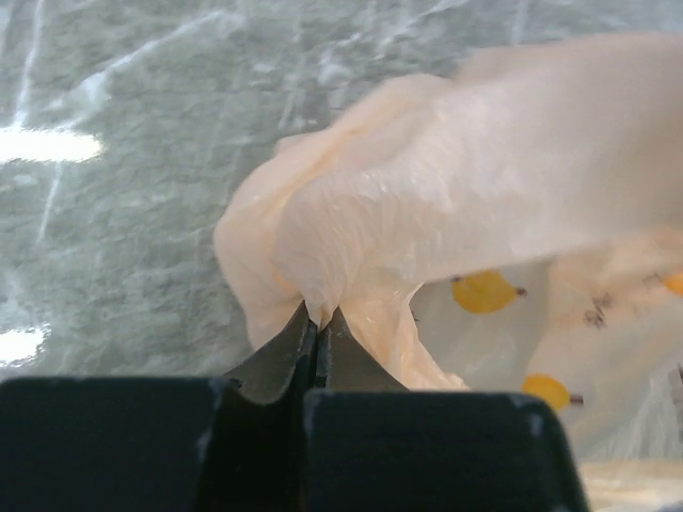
Question: From the camera's point of view, is the point at (348, 48) or the point at (194, 75) farther away?
Answer: the point at (348, 48)

Question: Pick the farther one: the point at (401, 65) or the point at (80, 235).
Answer: the point at (401, 65)

Question: how far the point at (171, 207) from the point at (348, 48)
Round it.
Answer: 15 cm

Question: need distance the point at (194, 75) to the point at (284, 91)
Round it.
Answer: 5 cm

Question: What margin of depth does the point at (284, 91) have over the point at (146, 68)? Round it.
Answer: 4 cm

Question: How much distance lies between the point at (401, 65) and the point at (146, 68), point to point? Round it.
Answer: 17 cm

Question: depth from camera for the point at (171, 207)
Round it.
Answer: 23 cm

